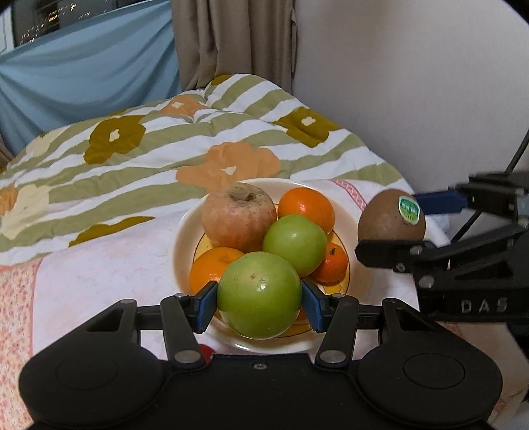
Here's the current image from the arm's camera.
**Wider than 8 cm? I mean the green apple located at (x=260, y=288).**
No.

**How long would a straight line from the brown kiwi located at (x=383, y=221) to the cream plate located at (x=191, y=244) be?**
18.3 cm.

